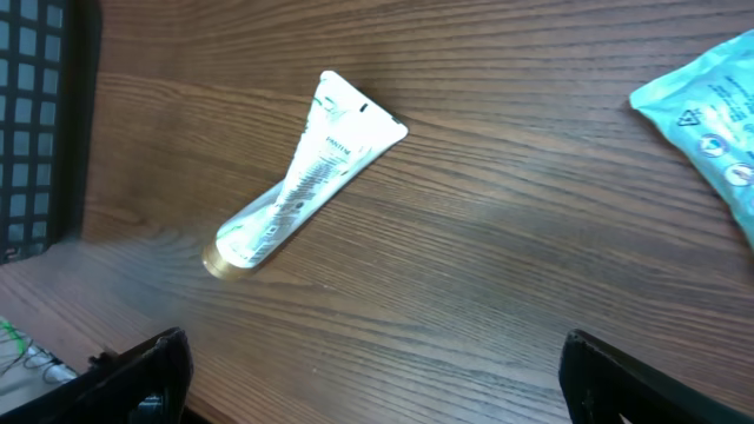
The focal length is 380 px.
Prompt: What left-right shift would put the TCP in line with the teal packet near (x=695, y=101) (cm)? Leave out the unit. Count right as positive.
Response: 16.9

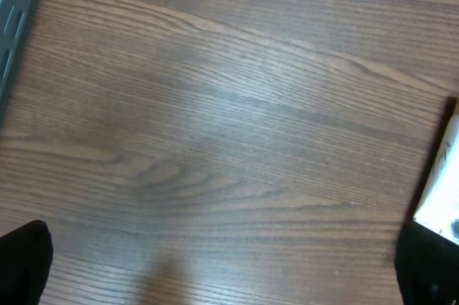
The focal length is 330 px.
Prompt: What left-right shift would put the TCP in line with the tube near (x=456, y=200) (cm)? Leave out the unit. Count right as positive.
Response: 25.4

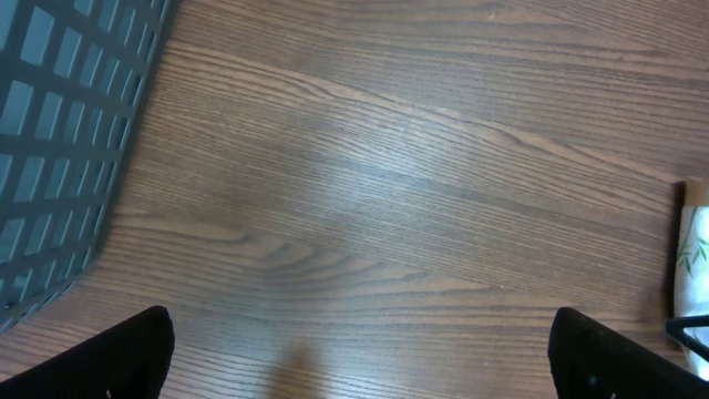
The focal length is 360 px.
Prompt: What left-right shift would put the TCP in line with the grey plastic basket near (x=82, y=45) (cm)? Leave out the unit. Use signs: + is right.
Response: -15.4

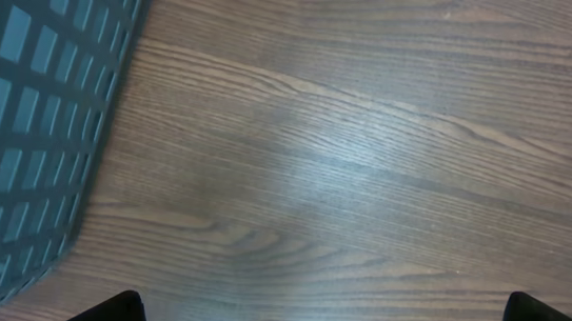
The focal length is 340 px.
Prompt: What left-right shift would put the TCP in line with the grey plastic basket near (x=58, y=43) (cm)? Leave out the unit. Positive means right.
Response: -15.4

